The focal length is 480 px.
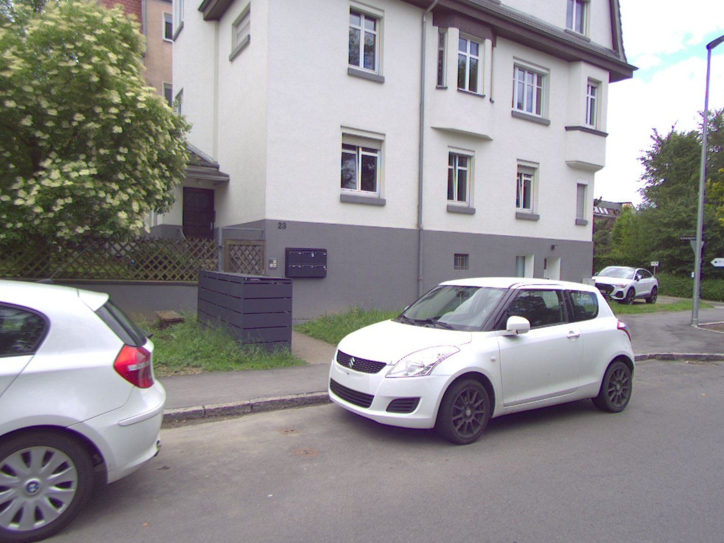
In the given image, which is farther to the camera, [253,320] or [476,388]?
[253,320]

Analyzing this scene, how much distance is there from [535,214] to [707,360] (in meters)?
8.52

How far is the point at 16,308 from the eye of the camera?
29.5 ft

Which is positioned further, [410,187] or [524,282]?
[524,282]

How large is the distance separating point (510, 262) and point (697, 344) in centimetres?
575

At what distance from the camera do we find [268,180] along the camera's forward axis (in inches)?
476

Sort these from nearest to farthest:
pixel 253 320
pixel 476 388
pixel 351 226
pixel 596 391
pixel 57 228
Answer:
pixel 476 388
pixel 596 391
pixel 253 320
pixel 57 228
pixel 351 226

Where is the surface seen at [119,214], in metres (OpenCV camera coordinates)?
(-4.56, -1.02, 8.84)

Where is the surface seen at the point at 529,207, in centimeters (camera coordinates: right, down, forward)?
(606, -225, 1806)

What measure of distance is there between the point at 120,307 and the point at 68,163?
118 inches

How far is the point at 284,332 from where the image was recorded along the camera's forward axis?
754 centimetres

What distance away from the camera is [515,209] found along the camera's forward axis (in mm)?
17671

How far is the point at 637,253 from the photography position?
122 ft

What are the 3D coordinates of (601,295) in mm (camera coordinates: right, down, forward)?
(9956, 963, 20883)

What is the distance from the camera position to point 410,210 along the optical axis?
14.7 meters

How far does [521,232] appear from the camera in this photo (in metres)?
17.5

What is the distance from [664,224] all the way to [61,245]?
1381 inches

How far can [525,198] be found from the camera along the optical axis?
59.5ft

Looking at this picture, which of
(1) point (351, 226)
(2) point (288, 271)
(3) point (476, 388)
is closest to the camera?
(3) point (476, 388)

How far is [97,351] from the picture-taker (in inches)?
118

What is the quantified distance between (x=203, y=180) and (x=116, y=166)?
662 centimetres

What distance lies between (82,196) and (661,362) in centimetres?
1148

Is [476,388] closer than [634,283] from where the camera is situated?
Yes
